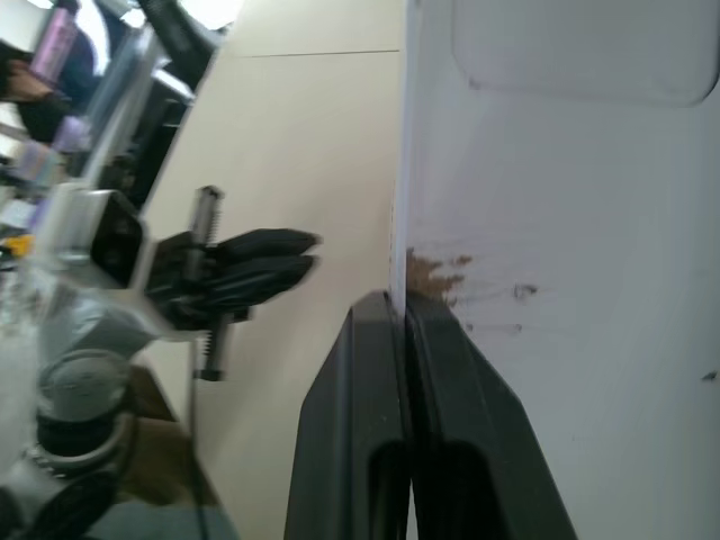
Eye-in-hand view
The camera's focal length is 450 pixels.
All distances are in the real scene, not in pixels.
If I drew a straight line from the spot at (x=372, y=374) to the spot at (x=523, y=284), how long would it be? -> about 2.8 inches
What's the camera's distance to the spot at (x=162, y=267)? -> about 9.5 inches
Where along the depth axis is the spot at (x=473, y=70), counting from the camera? -> about 5.2 inches
Measured from the camera, is the spot at (x=372, y=374) farther than the spot at (x=523, y=284)? -> no
Find the real distance, not the image one, between the spot at (x=117, y=460) and the spot at (x=162, y=267). -> about 7.5 inches
Along the viewing direction, how far away is the spot at (x=459, y=366)? -> about 2.6 inches
